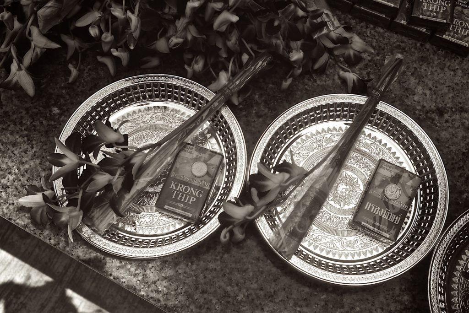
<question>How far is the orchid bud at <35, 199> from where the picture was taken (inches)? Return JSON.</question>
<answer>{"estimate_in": 22.7}</answer>
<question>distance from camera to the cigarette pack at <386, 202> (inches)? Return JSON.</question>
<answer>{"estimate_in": 23.7}</answer>
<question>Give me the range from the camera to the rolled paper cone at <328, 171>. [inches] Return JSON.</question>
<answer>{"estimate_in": 24.2}</answer>
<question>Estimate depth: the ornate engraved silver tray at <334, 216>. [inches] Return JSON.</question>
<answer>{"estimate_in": 24.2}</answer>
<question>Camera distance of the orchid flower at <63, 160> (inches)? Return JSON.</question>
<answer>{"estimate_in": 21.5}</answer>
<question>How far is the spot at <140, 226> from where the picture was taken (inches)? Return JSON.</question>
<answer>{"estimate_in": 24.2}</answer>
